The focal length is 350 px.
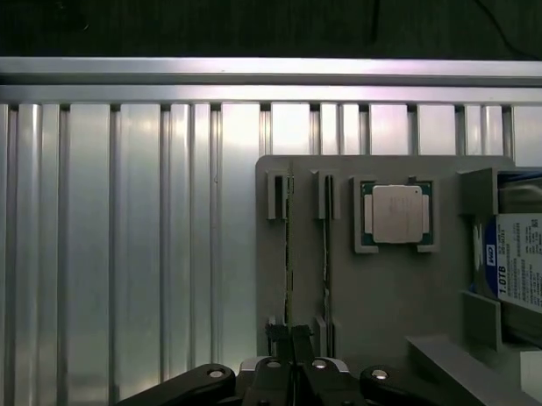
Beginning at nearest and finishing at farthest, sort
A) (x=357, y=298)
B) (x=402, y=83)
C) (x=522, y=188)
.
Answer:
(x=522, y=188), (x=357, y=298), (x=402, y=83)

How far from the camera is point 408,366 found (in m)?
0.264

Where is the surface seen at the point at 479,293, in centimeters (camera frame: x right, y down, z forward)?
(15.6, 6.8, 25.5)

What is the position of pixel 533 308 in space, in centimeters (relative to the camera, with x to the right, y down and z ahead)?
(15.9, 6.4, 20.5)

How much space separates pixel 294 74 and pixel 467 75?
0.143 metres

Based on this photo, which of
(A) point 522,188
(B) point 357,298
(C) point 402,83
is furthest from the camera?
(C) point 402,83

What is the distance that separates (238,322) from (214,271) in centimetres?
4.4

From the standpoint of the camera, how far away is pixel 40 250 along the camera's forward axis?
0.266 metres

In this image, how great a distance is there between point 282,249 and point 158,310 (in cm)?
10.8

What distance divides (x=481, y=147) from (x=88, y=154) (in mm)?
318

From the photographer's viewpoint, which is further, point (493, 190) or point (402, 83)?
point (402, 83)

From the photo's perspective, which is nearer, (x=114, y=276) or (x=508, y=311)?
(x=508, y=311)

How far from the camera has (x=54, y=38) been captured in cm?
109.8

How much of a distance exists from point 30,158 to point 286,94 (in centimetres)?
20.9

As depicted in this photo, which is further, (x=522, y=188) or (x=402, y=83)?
(x=402, y=83)

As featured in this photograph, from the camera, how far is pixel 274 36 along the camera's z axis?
1.131 metres

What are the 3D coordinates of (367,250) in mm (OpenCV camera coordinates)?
(72, 35, 255)

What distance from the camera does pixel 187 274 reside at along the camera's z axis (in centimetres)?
26.9

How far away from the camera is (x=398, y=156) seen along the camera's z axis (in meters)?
0.272

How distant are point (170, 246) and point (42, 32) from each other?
3.943 ft

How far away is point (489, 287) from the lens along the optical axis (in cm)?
24.4

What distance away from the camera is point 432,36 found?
1.164 m

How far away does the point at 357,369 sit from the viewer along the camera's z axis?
26.2cm
